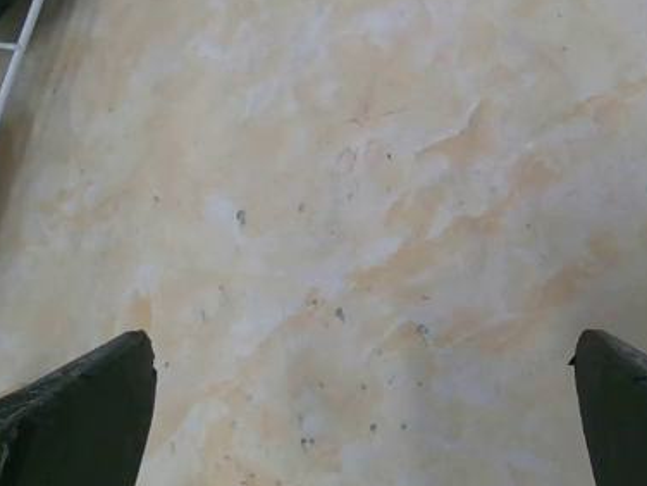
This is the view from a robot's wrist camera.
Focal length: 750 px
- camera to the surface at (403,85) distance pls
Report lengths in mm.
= 244
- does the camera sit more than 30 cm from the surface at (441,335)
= No
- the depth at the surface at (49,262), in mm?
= 321
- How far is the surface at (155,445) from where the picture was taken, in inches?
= 10.5
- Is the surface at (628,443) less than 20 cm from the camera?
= Yes
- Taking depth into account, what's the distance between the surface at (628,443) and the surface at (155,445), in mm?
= 191
